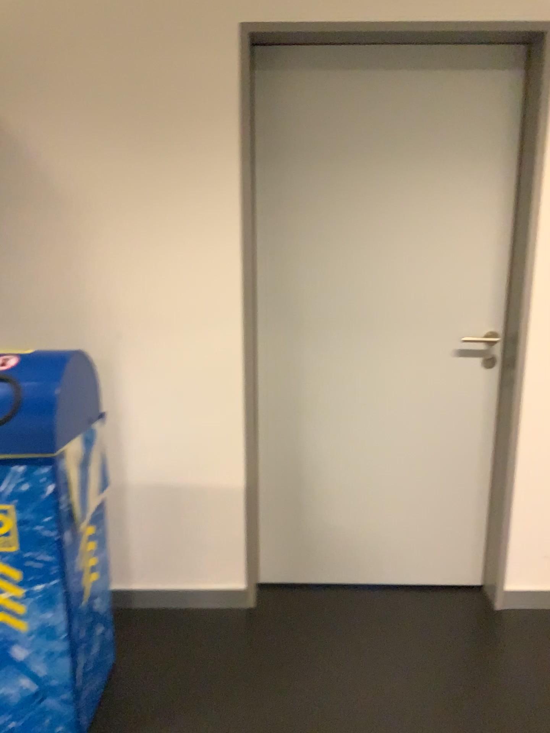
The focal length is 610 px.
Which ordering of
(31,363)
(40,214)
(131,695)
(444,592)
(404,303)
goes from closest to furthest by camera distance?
(31,363), (131,695), (40,214), (404,303), (444,592)

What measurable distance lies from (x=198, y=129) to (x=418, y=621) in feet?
6.17

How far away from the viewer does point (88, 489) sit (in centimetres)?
177

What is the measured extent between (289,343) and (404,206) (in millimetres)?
626

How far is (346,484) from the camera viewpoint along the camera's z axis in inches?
93.0

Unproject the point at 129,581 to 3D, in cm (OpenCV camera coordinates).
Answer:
(-55, 84, 232)

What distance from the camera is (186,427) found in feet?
7.15

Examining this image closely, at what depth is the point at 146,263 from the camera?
2.05m

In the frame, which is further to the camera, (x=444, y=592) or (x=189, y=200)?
(x=444, y=592)

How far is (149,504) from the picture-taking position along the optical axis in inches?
88.6

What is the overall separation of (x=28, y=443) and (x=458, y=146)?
164 cm

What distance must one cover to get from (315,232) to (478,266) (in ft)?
1.93

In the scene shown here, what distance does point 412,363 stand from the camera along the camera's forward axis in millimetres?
2254

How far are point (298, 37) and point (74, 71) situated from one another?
0.70m

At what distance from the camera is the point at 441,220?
2.13 m

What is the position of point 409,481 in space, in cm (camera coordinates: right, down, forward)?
(52, 47, 236)

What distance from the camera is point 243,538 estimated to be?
2.28 metres

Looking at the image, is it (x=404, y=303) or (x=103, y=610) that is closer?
(x=103, y=610)

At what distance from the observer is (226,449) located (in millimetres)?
2195

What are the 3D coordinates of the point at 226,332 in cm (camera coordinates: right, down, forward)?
(-16, -9, 210)

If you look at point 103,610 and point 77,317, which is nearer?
point 103,610

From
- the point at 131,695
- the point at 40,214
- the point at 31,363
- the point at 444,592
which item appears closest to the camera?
the point at 31,363

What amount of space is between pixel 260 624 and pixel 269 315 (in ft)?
3.68
